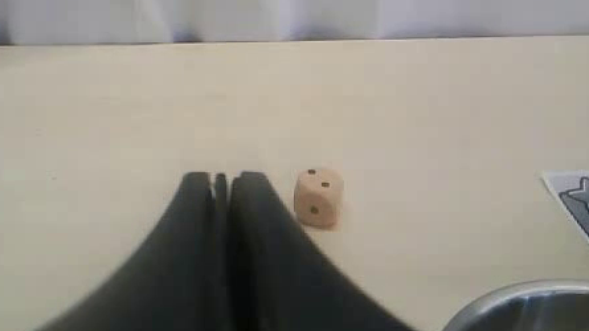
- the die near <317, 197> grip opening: 3.1 cm
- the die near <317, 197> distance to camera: 42.3 cm
